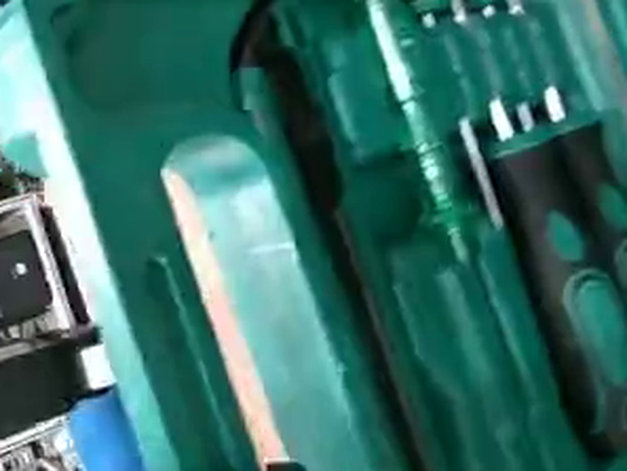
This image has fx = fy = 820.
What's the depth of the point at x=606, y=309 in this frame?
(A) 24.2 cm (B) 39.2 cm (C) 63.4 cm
A
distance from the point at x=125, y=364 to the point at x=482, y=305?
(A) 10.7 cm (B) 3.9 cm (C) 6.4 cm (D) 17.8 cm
A
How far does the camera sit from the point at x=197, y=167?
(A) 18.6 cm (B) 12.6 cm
A
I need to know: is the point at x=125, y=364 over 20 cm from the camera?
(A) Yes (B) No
B
